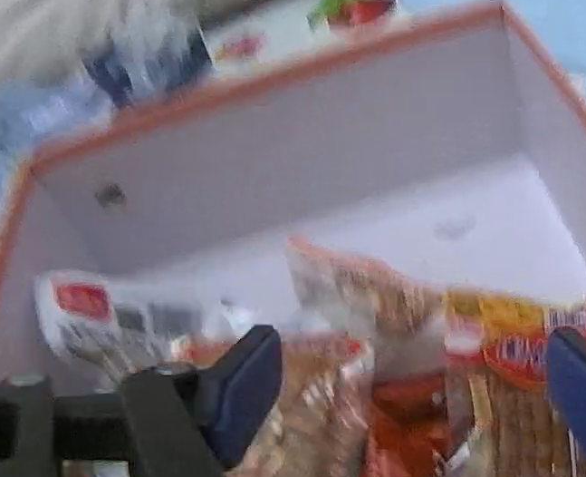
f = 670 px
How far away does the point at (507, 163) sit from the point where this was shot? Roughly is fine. I'd say 0.42 metres.
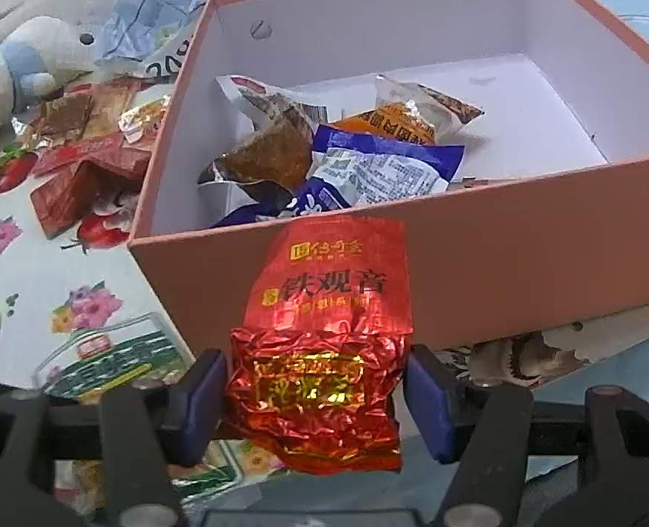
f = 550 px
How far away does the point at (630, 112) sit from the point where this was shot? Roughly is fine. I'd say 0.33 metres.
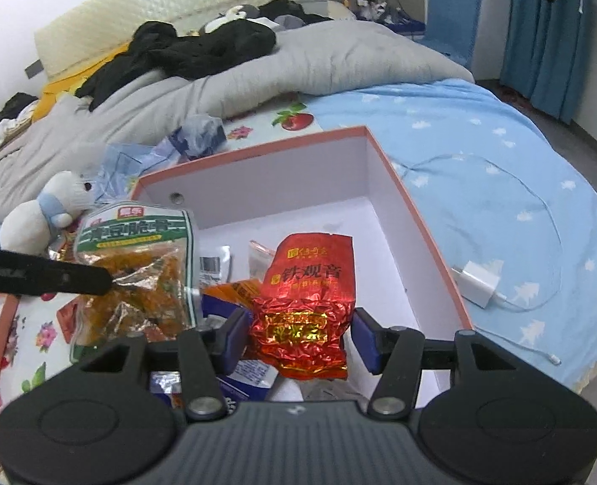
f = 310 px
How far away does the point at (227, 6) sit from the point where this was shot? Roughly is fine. I'd say 1.40 metres.
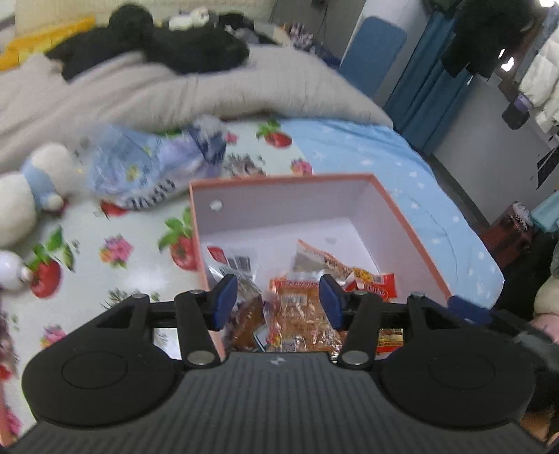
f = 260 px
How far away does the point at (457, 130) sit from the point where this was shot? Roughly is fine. I'd say 1.78 metres.
